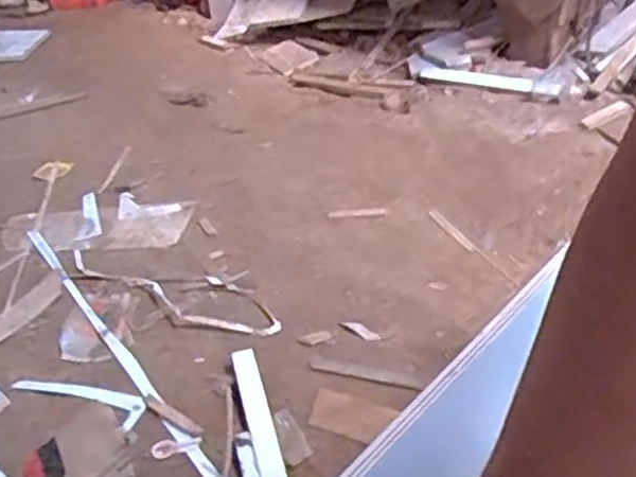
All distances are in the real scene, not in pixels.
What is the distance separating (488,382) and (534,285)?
120mm

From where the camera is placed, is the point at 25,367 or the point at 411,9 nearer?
the point at 25,367

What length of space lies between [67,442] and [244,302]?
0.385 m

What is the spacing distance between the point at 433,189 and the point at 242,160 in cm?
45.8

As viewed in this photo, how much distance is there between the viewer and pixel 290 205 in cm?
160.1

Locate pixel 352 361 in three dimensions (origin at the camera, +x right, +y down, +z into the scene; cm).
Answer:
(5.4, 19.2, 118.4)

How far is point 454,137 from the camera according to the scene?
188.1 cm

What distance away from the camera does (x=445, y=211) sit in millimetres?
1567

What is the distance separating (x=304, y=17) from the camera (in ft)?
8.186

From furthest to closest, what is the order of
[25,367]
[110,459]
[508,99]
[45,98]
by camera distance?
[45,98], [508,99], [25,367], [110,459]

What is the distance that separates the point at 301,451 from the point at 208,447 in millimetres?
134

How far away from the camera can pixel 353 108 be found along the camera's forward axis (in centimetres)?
213.9

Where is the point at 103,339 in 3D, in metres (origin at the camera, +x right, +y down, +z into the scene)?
(-0.361, 0.170, 1.280)

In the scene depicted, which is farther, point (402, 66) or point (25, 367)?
point (402, 66)

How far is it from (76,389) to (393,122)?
111.2 cm

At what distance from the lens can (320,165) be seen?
1778mm

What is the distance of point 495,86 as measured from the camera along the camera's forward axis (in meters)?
2.069

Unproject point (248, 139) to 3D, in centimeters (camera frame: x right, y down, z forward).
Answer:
(-17.4, -24.8, 190.6)

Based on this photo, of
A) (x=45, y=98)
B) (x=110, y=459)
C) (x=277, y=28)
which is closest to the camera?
(x=110, y=459)

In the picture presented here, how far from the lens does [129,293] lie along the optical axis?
1390 millimetres

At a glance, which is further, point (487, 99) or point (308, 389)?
point (487, 99)

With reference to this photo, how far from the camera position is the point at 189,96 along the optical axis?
82.60 inches

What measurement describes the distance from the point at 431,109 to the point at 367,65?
352 mm
